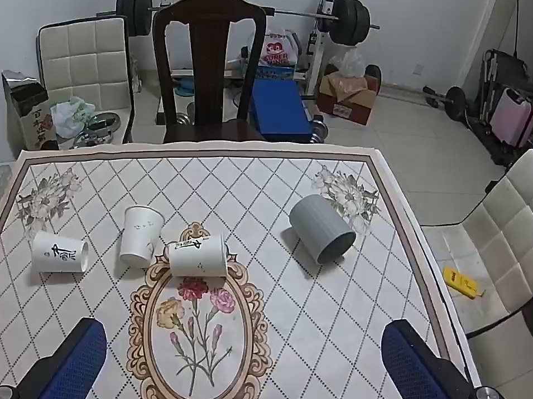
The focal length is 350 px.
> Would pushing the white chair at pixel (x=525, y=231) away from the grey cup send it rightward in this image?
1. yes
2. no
1
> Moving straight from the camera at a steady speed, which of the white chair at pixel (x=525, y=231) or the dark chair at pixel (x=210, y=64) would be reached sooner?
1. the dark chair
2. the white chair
2
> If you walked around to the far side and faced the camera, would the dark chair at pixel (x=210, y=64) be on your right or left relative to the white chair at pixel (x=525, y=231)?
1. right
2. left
1
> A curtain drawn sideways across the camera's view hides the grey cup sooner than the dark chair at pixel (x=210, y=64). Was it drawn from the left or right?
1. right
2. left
1
